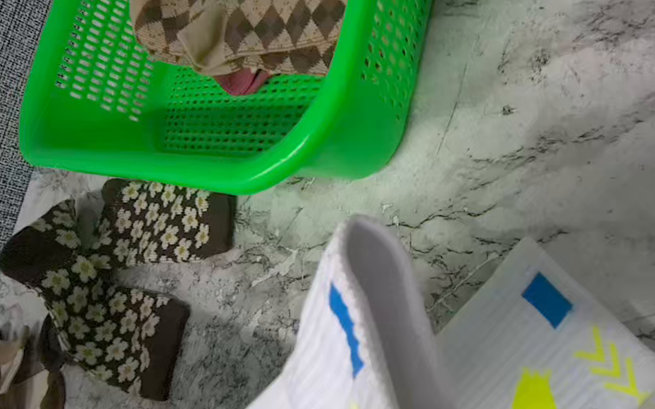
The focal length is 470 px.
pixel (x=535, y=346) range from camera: 8 in
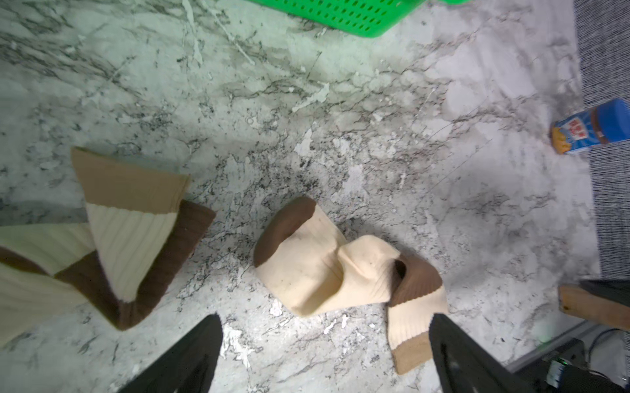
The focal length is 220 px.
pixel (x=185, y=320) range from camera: 6 in
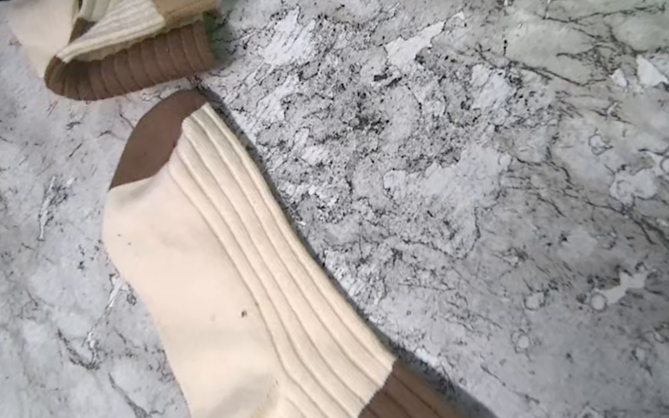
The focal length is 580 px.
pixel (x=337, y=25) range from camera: 10 in
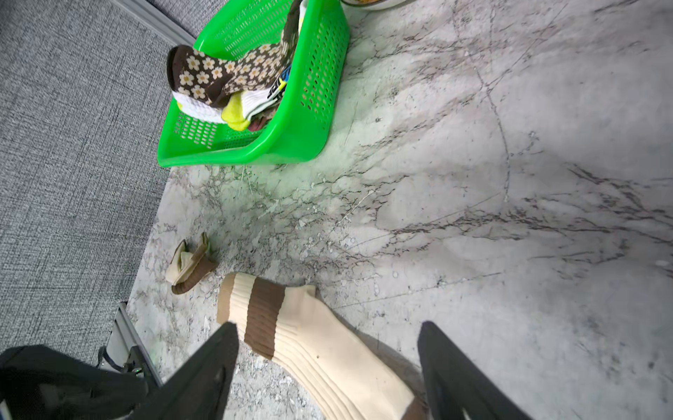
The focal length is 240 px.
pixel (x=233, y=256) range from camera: 15 in
